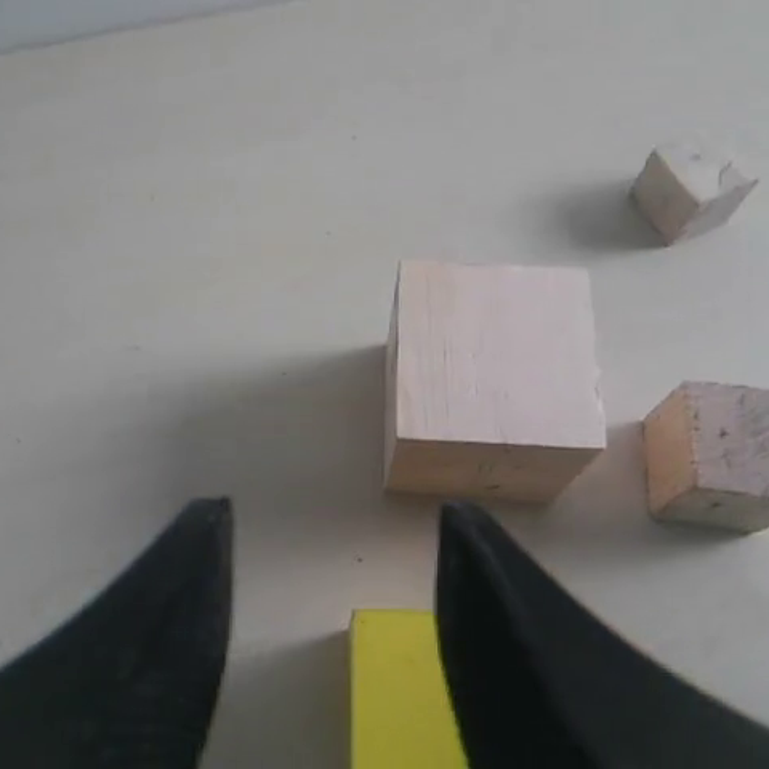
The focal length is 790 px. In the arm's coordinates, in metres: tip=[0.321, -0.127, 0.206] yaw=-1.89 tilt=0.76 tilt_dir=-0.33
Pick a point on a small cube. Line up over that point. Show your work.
Small cube: pixel (728, 455)
Where the gripper would land: (329, 638)
Gap right in the image ≈ 0.161 m
Gap up in the image ≈ 0.069 m
Image right, in the arm's axes = (cos(yaw), sin(yaw)) = (cos(-1.89), sin(-1.89)) = (-0.314, -0.949)
Image up, in the arm's axes = (-sin(yaw), cos(yaw)) = (0.949, -0.314)
Move = gap right * image right + gap up * image up = 0.161 * (-0.314, -0.949) + 0.069 * (0.949, -0.314) = (0.015, -0.174) m
Goal = tip + move = (0.321, -0.127) + (0.015, -0.174) = (0.336, -0.301) m
Distance to move = sqrt(0.015^2 + (-0.174)^2) = 0.175 m
Lined up to begin with (within 0.02 m)? 0.175 >= 0.02, so no
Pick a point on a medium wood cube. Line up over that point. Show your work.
Medium wood cube: pixel (495, 415)
Where the gripper would land: (329, 638)
Gap right in the image ≈ 0.061 m
Gap up in the image ≈ 0.076 m
Image right, in the arm's axes = (cos(yaw), sin(yaw)) = (cos(-1.89), sin(-1.89)) = (-0.314, -0.949)
Image up, in the arm's axes = (-sin(yaw), cos(yaw)) = (0.949, -0.314)
Move = gap right * image right + gap up * image up = 0.061 * (-0.314, -0.949) + 0.076 * (0.949, -0.314) = (0.053, -0.082) m
Goal = tip + move = (0.321, -0.127) + (0.053, -0.082) = (0.374, -0.209) m
Distance to move = sqrt(0.053^2 + (-0.082)^2) = 0.098 m
Lined up to begin with (within 0.02 m)? 0.098 >= 0.02, so no
